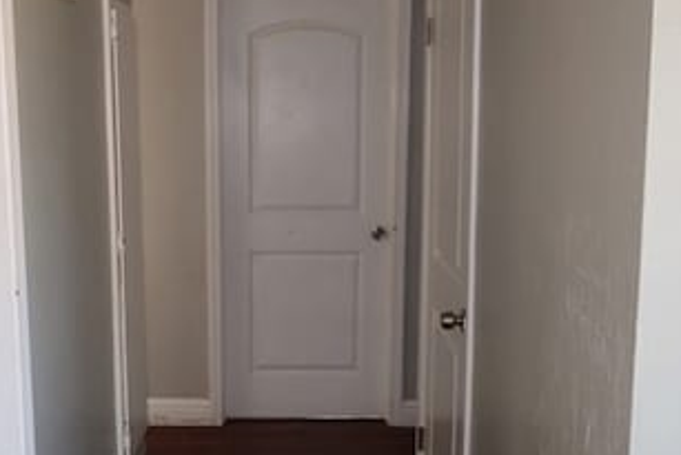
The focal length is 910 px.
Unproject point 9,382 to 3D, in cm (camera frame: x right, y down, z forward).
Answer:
(-72, 34, 191)

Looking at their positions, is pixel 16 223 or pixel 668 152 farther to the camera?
pixel 16 223

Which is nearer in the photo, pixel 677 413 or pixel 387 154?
pixel 677 413

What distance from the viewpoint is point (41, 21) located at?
2.13 metres

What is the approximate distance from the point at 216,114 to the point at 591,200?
3.03 metres

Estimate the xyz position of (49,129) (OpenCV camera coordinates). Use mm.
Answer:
(-716, -242, 2186)

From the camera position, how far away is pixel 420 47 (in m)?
4.38

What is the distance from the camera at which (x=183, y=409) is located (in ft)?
14.6

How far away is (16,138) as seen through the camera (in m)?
1.90

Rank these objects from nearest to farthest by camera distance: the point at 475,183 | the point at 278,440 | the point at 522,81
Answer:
the point at 522,81 → the point at 475,183 → the point at 278,440

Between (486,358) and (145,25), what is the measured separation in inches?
105

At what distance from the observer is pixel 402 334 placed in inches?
177

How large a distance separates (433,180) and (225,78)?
1532 millimetres

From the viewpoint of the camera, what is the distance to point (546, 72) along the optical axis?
179cm

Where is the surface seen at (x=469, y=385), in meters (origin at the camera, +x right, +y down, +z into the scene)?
(0.34, 0.42, 2.47)

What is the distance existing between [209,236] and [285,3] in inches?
45.7

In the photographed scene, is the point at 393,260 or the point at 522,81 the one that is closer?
the point at 522,81

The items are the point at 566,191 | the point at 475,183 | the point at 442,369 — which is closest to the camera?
the point at 566,191

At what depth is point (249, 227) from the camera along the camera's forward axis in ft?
14.6

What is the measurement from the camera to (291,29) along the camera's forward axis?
4.38 m

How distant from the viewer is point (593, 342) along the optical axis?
149cm

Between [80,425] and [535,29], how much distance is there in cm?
156

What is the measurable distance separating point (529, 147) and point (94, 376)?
4.72 feet
